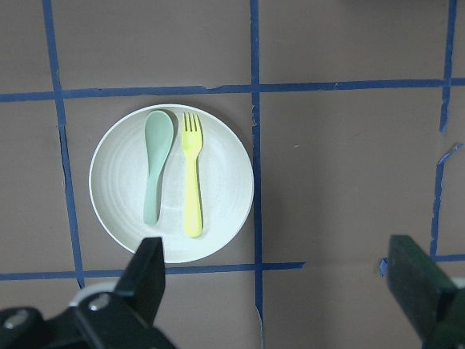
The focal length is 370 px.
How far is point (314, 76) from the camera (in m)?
0.457
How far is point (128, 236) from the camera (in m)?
0.483
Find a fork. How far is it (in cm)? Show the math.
Position in the image: (190, 132)
Opposite edges: (192, 114), (192, 237)
Apparent size = 237 - 114 = 123 px
Real size ~ 15.6 cm
Distance from the camera = focal length * real size / apparent size = 370 * 15.6 / 123 = 46.9 cm
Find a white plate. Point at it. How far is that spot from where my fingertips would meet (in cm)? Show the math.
Where the fingertips would meet: at (275, 246), depth ~ 15.9 cm
White plate: at (118, 174), depth ~ 46.8 cm
Ahead = object depth - fingertip depth = 46.8 - 15.9 = 30.9 cm
Right of the fingertips ~ -17.4 cm
Down from the fingertips ~ -1.4 cm
Total distance = sqrt(ahead**2 + right**2 + down**2) = sqrt(30.9**2 + (-17.4)**2 + (-1.4)**2) = 35.5 cm
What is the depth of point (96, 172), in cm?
46.1
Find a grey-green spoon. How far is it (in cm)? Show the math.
Position in the image: (158, 130)
Opposite edges: (157, 220), (159, 111)
Apparent size = sqrt((159 - 157)**2 + (220 - 111)**2) = 109 px
Real size ~ 14.1 cm
Distance from the camera = focal length * real size / apparent size = 370 * 14.1 / 109 = 47.9 cm
